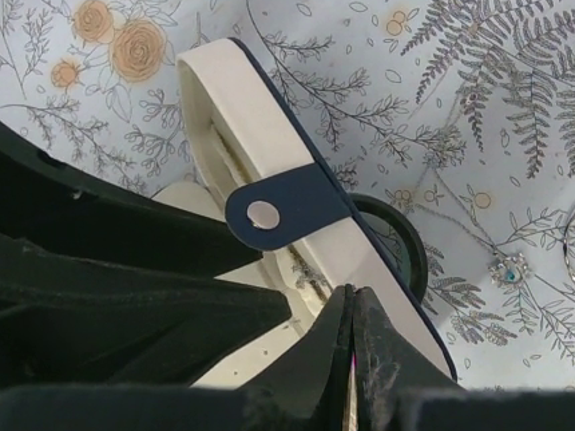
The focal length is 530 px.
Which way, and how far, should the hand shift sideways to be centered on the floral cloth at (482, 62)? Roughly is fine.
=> Right 0.07 m
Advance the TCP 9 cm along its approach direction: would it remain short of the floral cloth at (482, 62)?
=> Yes
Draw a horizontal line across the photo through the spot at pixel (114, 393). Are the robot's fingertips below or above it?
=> Above
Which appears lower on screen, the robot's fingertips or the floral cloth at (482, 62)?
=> The robot's fingertips
